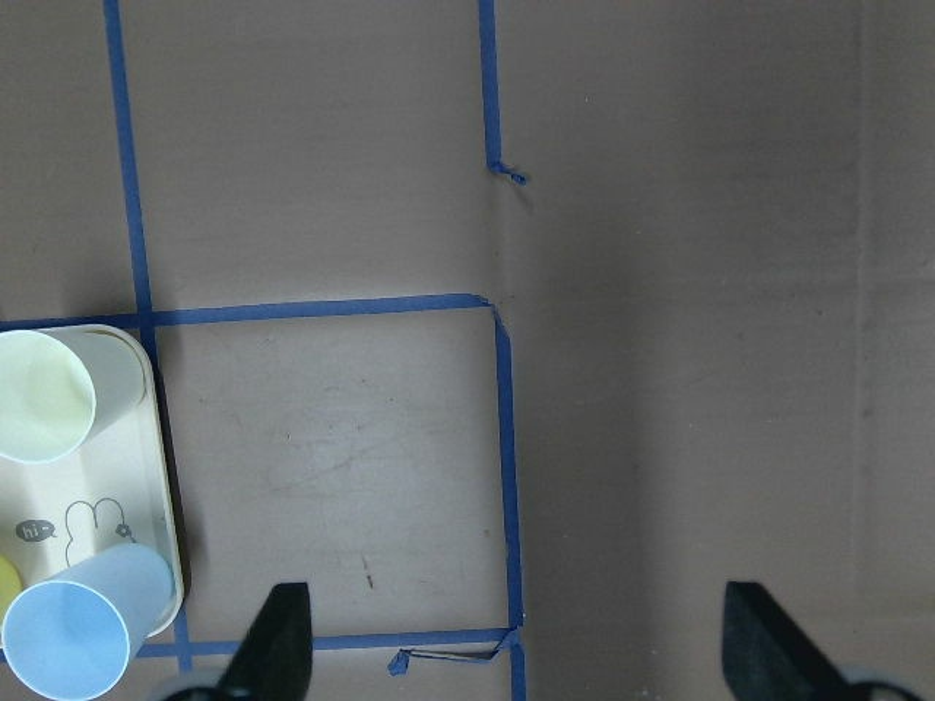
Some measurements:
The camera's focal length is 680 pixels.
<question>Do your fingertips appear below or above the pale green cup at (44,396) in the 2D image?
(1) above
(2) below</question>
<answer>2</answer>
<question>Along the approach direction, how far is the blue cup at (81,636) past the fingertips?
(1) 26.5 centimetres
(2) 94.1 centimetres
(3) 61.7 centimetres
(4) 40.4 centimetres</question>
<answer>1</answer>
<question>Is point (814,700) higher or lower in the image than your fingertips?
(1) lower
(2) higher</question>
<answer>1</answer>
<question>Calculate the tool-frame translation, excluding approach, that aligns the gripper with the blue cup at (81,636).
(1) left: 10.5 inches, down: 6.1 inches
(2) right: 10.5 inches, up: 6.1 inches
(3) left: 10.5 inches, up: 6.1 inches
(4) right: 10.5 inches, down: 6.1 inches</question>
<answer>1</answer>
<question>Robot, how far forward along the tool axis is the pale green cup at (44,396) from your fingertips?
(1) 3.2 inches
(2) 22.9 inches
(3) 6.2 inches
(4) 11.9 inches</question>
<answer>4</answer>
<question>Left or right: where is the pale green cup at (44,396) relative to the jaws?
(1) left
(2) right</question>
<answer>1</answer>
